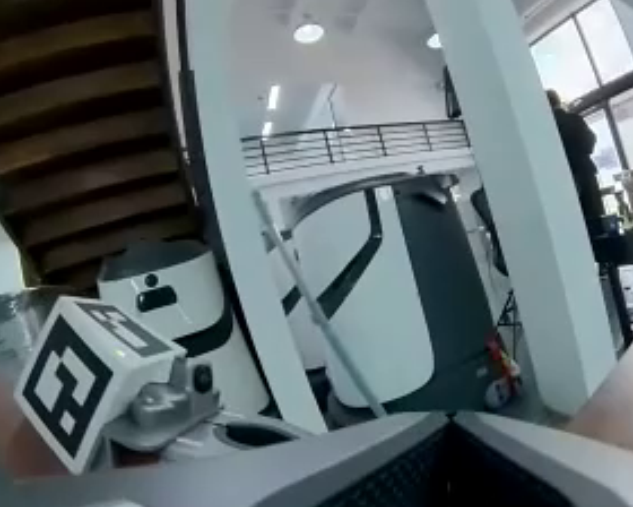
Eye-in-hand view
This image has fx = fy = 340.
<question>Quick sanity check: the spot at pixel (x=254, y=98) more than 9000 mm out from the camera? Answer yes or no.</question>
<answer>no</answer>
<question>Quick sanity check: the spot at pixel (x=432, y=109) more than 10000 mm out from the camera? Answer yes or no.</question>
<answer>no</answer>
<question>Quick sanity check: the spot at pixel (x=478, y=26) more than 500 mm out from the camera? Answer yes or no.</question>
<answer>yes</answer>
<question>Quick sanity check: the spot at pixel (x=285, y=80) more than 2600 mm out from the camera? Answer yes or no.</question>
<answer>yes</answer>
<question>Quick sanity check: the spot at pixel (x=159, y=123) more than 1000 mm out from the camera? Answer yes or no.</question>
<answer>yes</answer>
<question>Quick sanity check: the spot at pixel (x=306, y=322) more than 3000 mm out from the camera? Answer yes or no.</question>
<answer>no</answer>
